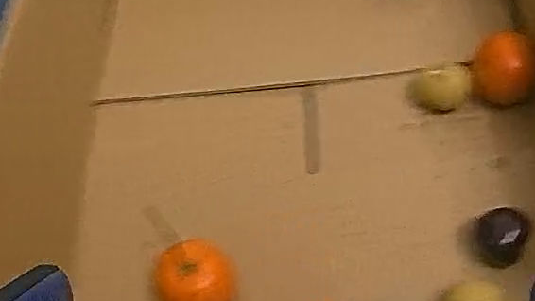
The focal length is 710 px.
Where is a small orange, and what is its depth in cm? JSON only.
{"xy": [191, 275], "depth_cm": 31.5}
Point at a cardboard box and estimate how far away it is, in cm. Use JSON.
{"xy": [201, 66], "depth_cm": 43.7}
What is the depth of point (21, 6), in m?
0.350
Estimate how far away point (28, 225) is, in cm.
32.3
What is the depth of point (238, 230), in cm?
36.6
